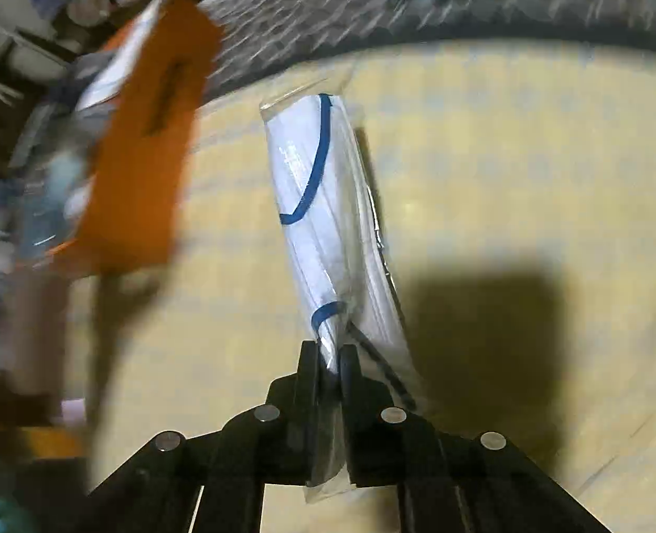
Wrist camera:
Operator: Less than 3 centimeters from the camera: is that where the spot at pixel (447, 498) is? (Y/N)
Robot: N.
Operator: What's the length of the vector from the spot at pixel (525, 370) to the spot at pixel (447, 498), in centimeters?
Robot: Approx. 11.0 centimeters.
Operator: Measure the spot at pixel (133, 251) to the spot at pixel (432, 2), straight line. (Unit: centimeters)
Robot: Approx. 31.2 centimeters.
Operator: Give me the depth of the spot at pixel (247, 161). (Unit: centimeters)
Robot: Approx. 22.5 centimeters.
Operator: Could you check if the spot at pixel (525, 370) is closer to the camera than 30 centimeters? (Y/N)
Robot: Y.
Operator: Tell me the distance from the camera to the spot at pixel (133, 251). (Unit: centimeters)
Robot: Approx. 22.0 centimeters.
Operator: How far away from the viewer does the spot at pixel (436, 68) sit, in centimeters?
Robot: Approx. 17.5 centimeters.
